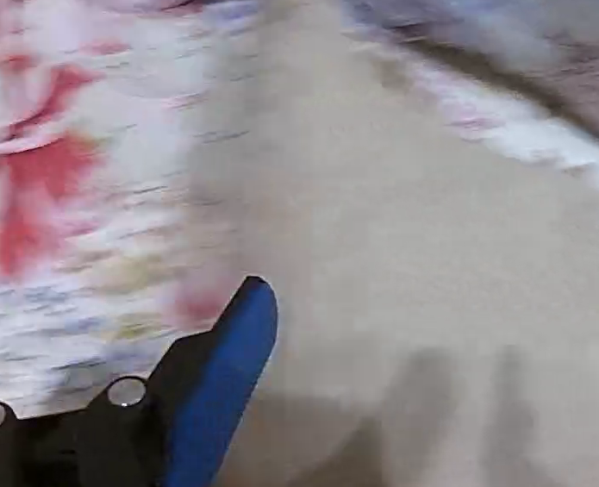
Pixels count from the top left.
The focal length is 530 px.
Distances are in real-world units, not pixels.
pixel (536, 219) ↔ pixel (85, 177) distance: 24.3 cm
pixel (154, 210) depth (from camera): 18.1 cm
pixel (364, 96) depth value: 24.6 cm
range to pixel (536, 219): 28.9 cm
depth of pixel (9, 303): 14.6 cm
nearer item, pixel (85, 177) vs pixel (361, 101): pixel (85, 177)
